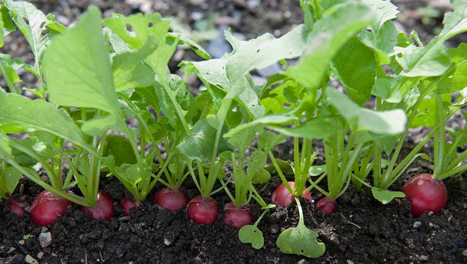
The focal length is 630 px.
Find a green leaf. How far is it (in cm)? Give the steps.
Position in the image: (81, 66)
Edges: (81, 15), (83, 106)
Size in the image = √((83 − 81)² + (106 − 15)²) = 91 px
True size ≈ 4.8 cm
Distance = focal length × true size / size in the image = 630 × 4.8 / 91 = 33.2 cm
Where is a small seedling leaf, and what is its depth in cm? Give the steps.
Position in the image: (300, 242)
Edges: (278, 237), (325, 248)
Size in the image = √((325 − 278)² + (248 − 237)²) = 48 px
True size ≈ 3.1 cm
Distance = focal length × true size / size in the image = 630 × 3.1 / 48 = 40.7 cm
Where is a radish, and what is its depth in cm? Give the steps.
Position in the image: (425, 194)
Edges: (405, 183), (445, 205)
Size in the image = √((445 − 405)² + (205 − 183)²) = 46 px
True size ≈ 3.1 cm
Distance = focal length × true size / size in the image = 630 × 3.1 / 46 = 42.5 cm
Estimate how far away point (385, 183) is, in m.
0.439
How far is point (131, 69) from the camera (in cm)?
36.1
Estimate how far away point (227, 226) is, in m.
0.422
